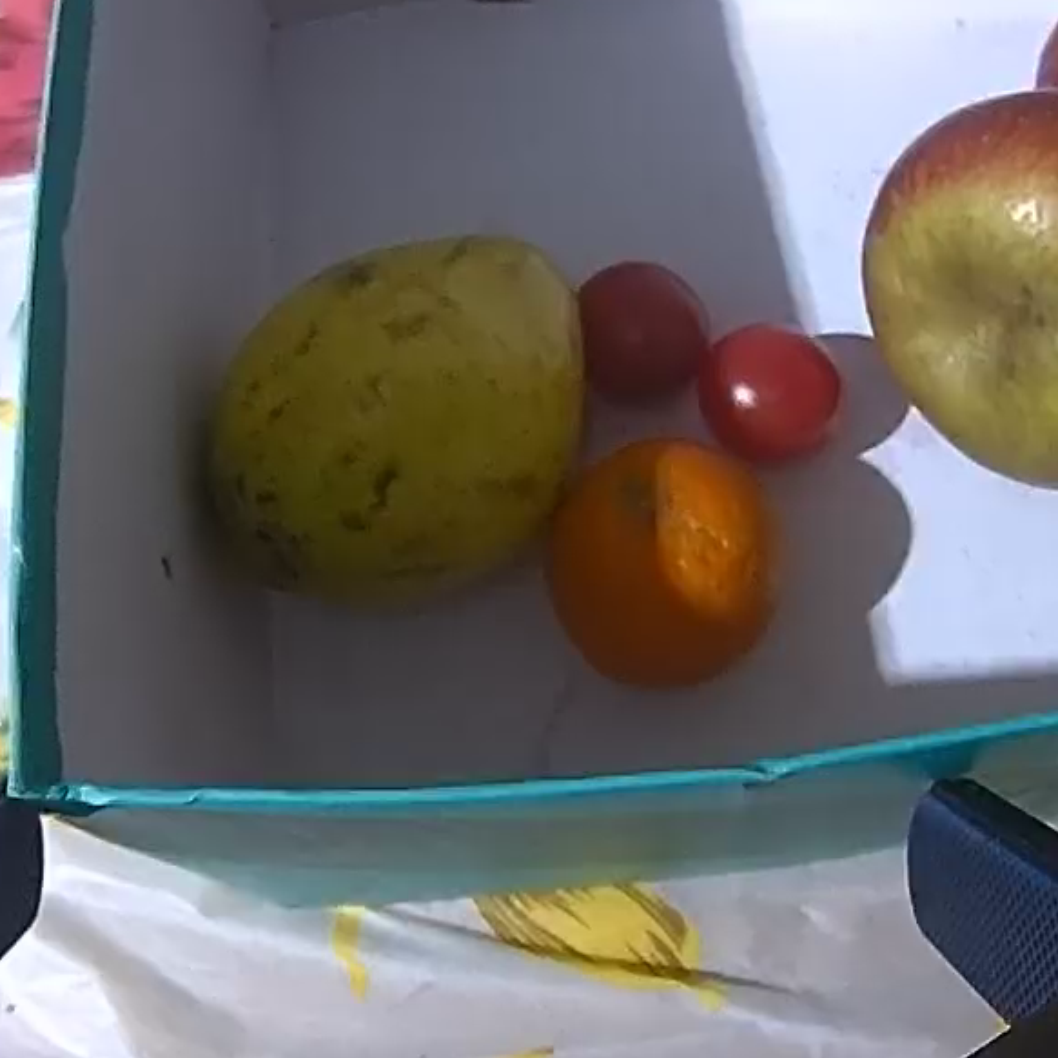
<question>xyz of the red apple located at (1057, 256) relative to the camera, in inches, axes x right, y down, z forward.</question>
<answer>(3.6, -1.2, 7.8)</answer>
